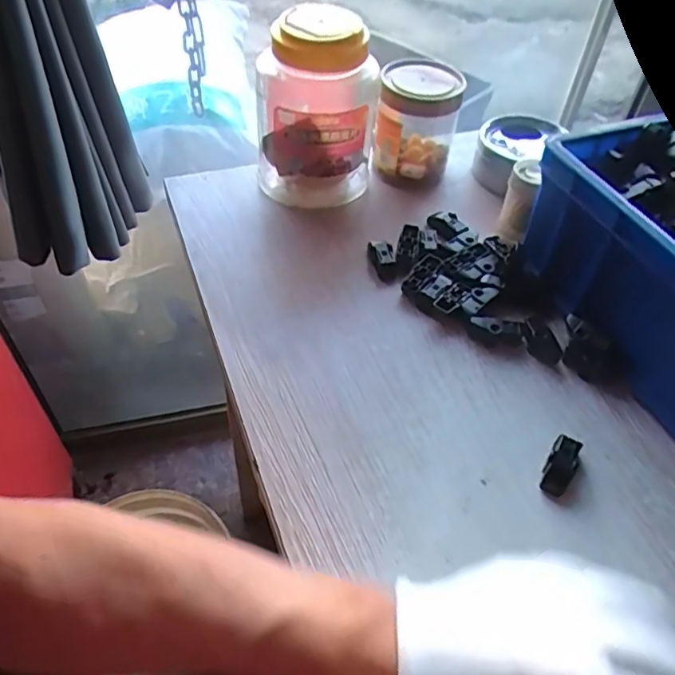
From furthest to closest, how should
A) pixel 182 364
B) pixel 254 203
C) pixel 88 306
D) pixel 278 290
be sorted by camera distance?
pixel 88 306, pixel 182 364, pixel 254 203, pixel 278 290

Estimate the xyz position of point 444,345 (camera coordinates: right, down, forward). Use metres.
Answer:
(0.091, 0.006, 0.494)

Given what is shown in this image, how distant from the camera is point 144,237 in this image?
121.6cm

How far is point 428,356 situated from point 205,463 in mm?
894

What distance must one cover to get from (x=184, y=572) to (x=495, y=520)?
0.209m

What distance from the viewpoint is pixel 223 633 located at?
28.1 cm

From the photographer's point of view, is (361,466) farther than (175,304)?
No

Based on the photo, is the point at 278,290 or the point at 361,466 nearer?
the point at 361,466

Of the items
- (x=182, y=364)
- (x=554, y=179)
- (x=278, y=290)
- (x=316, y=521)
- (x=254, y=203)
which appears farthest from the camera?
(x=182, y=364)

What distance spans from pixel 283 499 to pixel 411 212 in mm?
356

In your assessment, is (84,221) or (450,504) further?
(84,221)

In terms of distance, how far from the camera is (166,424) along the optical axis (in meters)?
1.236

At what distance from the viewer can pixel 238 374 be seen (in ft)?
1.484

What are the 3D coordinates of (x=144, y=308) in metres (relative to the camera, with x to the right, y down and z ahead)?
(-0.444, -0.067, 1.333)

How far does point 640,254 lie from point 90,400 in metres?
1.038

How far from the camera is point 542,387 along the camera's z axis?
1.530ft

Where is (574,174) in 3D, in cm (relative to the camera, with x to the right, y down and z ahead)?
(18.8, -12.9, 45.9)

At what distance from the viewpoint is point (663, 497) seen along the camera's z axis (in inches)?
16.05

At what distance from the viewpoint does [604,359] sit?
0.463 metres

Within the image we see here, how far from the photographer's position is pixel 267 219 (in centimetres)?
60.4

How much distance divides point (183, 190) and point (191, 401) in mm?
687

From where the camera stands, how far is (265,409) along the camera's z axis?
43.4cm

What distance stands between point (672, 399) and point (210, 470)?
1.008m
